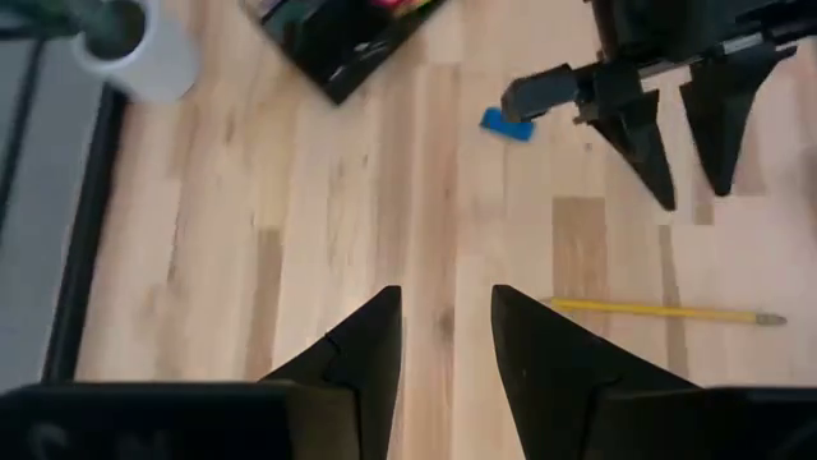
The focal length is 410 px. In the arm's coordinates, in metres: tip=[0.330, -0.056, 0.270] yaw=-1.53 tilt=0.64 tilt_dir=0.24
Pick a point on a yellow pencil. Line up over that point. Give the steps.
Yellow pencil: pixel (758, 318)
Where the gripper would land: (468, 338)
Error right in the picture ≈ 0.236 m
Error up in the picture ≈ 0.014 m
Picture right, in the arm's axes = (cos(yaw), sin(yaw)) = (cos(-1.53), sin(-1.53)) = (0.041, -0.999)
Picture up, in the arm's axes = (-sin(yaw), cos(yaw)) = (0.999, 0.041)
Move = error right × picture right + error up × picture up = 0.236 × (0.041, -0.999) + 0.014 × (0.999, 0.041) = (0.024, -0.235) m
New position = tip + move = (0.330, -0.056) + (0.024, -0.235) = (0.354, -0.291) m
Length of the move = √(0.024² + (-0.235)²) = 0.236 m
Already lined up (within 0.02 m)? 0.236 ≥ 0.02, so no
